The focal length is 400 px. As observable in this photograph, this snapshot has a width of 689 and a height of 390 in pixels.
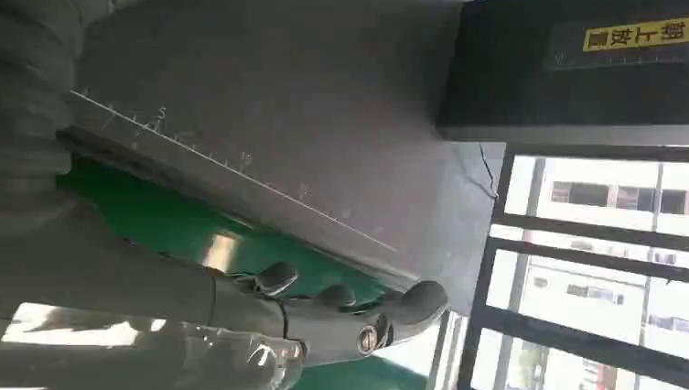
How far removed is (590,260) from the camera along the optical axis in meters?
2.27

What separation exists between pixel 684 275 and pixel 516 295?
82.8 cm

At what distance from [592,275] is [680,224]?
55.6cm

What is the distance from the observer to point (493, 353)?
2366 millimetres

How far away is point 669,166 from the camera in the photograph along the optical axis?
2.34 m

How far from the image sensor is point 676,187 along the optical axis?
2.29 meters

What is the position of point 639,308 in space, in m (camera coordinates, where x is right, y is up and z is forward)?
(1.554, -0.601, 2.082)

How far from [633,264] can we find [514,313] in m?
0.69

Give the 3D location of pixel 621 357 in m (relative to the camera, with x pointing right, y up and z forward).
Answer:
(1.437, -0.842, 2.047)

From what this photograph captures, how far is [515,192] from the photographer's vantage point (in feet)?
8.92

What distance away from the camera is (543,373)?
2.20 m

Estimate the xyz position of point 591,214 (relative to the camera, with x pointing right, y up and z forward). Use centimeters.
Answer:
(155.2, -12.3, 248.0)

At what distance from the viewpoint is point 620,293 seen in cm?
214.7

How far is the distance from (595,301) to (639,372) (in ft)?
1.23

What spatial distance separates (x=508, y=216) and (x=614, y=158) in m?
0.75

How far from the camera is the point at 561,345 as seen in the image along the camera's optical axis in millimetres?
2202

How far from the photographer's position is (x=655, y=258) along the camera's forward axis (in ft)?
7.02
